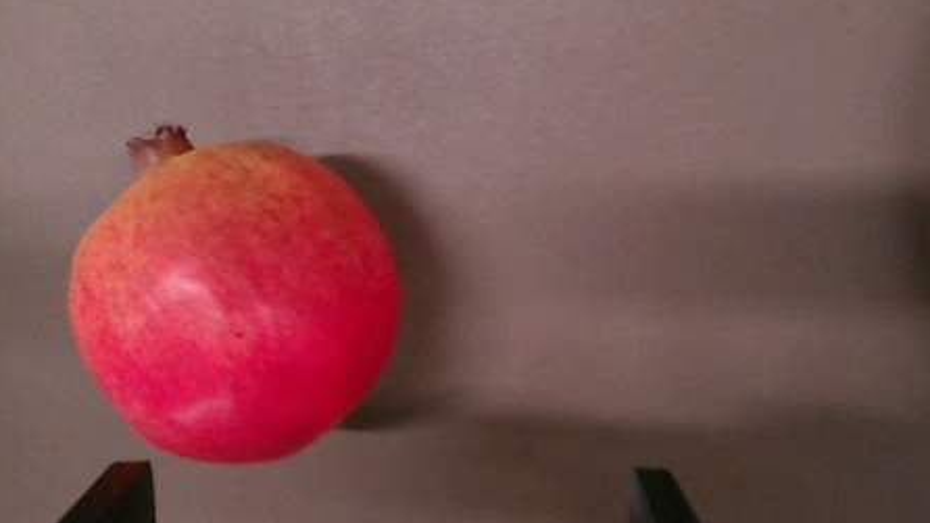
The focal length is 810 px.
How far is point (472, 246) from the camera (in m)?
0.229
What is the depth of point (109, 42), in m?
0.254
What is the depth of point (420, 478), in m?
0.238
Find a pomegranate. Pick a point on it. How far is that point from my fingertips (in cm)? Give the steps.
Where the fingertips would meet: pixel (398, 486), depth ~ 16.4 cm
Pomegranate: pixel (234, 294), depth ~ 17.2 cm
Ahead = object depth - fingertip depth = 17.2 - 16.4 = 0.8 cm
Right of the fingertips ~ -3.6 cm
Down from the fingertips ~ -3.8 cm
Straight-line distance = sqrt(ahead**2 + right**2 + down**2) = sqrt(0.8**2 + (-3.6)**2 + (-3.8)**2) = 5.3 cm
